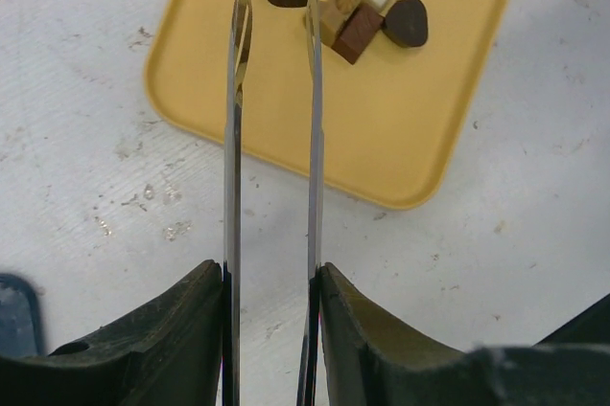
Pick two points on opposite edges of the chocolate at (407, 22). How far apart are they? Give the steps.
Physical span: about 3.0 cm
Endpoints: (383, 24), (426, 21)
Span in pixels = sqrt((426 - 383)^2 + (24 - 21)^2) = 43 px
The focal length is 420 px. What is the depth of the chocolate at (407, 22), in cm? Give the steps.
Depth = focal length * physical span / span in pixels = 420 * 3.0 / 43 = 29.3 cm
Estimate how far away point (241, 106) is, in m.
0.291
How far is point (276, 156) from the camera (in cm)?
29.6
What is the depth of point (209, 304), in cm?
11.4
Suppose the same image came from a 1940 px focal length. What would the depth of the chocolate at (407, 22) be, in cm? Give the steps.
Depth = focal length * physical span / span in pixels = 1940 * 3.0 / 43 = 135.3 cm
